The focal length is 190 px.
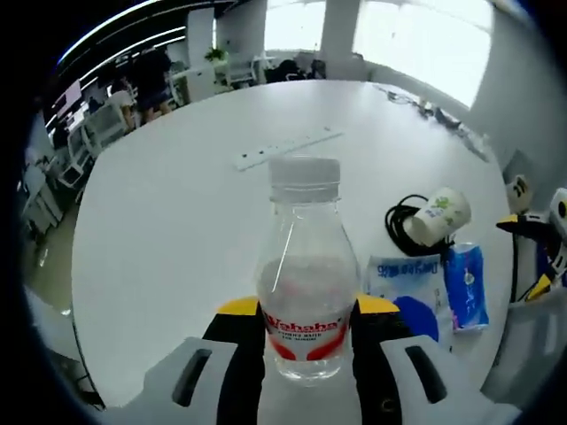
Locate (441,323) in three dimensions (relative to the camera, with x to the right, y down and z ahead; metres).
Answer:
(0.176, 0.134, 0.159)

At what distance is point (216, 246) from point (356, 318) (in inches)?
7.80

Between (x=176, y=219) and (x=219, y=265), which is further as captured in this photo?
(x=176, y=219)

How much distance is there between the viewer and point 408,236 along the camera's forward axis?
239mm

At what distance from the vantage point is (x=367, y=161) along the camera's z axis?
364 millimetres

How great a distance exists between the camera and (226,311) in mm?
82

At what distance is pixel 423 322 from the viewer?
16.2 cm

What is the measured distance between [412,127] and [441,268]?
0.586m

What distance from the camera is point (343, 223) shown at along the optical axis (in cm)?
26.1

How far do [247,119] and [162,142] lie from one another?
25.9cm

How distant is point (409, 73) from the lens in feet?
4.796

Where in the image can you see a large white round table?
[167,231]

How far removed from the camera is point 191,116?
0.495 m

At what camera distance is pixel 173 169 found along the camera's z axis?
1.033 feet

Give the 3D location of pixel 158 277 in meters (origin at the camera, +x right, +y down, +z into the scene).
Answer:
(-0.190, 0.079, 0.184)

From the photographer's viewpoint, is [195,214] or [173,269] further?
[195,214]

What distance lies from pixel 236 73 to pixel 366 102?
2.625 meters

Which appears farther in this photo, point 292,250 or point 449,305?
point 449,305
